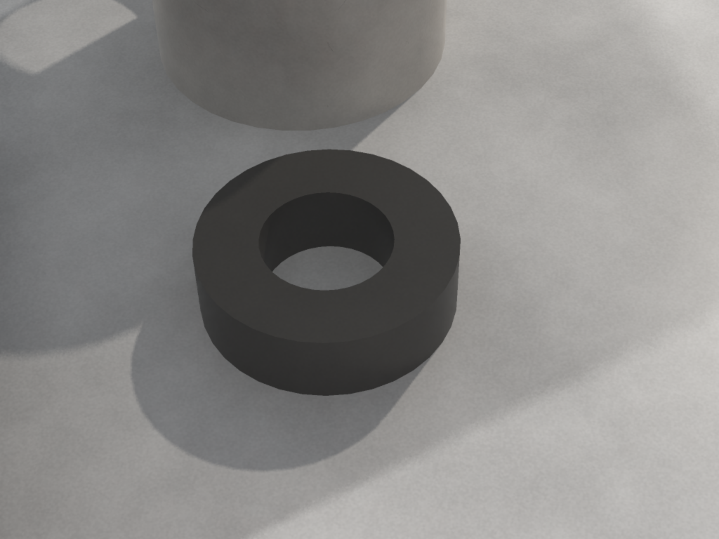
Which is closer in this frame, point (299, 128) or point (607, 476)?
point (607, 476)

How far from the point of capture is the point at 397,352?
0.309m

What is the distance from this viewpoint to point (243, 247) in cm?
31.9

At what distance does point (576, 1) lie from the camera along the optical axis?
414 millimetres

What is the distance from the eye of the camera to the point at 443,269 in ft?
1.029

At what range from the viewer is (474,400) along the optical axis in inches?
12.28

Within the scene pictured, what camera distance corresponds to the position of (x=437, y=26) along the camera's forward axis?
382 mm

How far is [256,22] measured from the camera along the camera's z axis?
350 millimetres

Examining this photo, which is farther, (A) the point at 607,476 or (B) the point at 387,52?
(B) the point at 387,52

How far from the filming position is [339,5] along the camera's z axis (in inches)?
13.65

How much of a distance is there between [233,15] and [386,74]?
0.046 m

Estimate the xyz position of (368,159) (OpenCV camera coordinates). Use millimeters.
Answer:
(2, -27, 339)

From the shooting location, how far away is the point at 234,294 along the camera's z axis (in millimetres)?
309

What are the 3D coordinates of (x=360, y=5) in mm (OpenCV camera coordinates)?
(0, -68, 349)

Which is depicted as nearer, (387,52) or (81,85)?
(387,52)

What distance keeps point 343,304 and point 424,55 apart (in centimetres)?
10.2

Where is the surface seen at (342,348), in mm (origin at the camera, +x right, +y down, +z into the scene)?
(-4, 17, 301)

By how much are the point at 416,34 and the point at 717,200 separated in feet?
0.301

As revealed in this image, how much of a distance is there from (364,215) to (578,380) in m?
0.066

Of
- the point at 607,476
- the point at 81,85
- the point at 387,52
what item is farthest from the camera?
the point at 81,85

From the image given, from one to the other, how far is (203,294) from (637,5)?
177 millimetres

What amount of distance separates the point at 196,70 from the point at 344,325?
0.347 feet

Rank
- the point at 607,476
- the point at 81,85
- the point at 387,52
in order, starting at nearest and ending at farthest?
1. the point at 607,476
2. the point at 387,52
3. the point at 81,85
